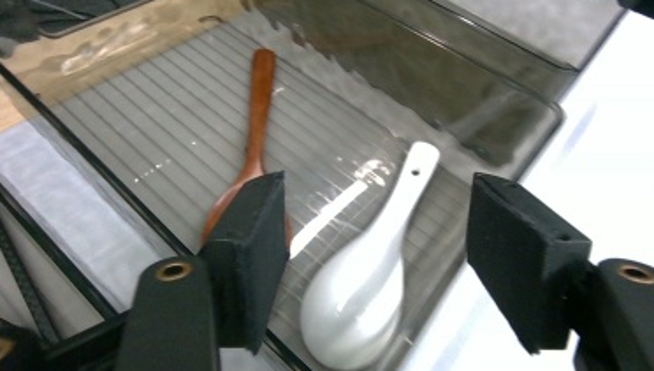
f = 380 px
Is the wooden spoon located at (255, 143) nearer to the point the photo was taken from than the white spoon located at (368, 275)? No
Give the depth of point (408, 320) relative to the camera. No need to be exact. 7 inches
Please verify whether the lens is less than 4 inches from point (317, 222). No
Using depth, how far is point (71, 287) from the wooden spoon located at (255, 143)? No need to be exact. 5 inches
